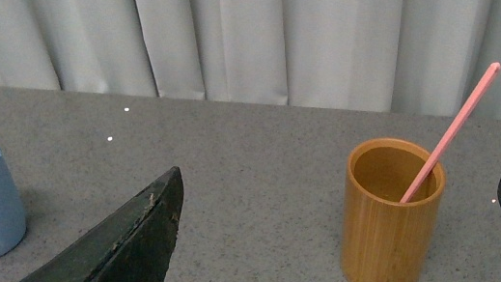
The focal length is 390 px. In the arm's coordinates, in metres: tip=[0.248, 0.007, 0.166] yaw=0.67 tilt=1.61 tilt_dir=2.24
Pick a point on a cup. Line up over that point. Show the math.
Cup: at (385, 233)
Spot straight below the gripper: below the image
Error right in the image ~ 0.054 m
Error up in the image ~ 0.144 m
Image right, in the arm's axes = (cos(yaw), sin(yaw)) = (cos(0.67), sin(0.67)) = (0.784, 0.621)
Image up, in the arm's axes = (-sin(yaw), cos(yaw)) = (-0.621, 0.784)
Move = error right * image right + error up * image up = 0.054 * (0.784, 0.621) + 0.144 * (-0.621, 0.784) = (-0.047, 0.146) m
New position = tip + move = (0.248, 0.007) + (-0.047, 0.146) = (0.201, 0.153) m
Distance to move = sqrt((-0.047)**2 + 0.146**2) = 0.153 m
Lined up before the move (within 0.02 m)? 0.153 >= 0.02, so no
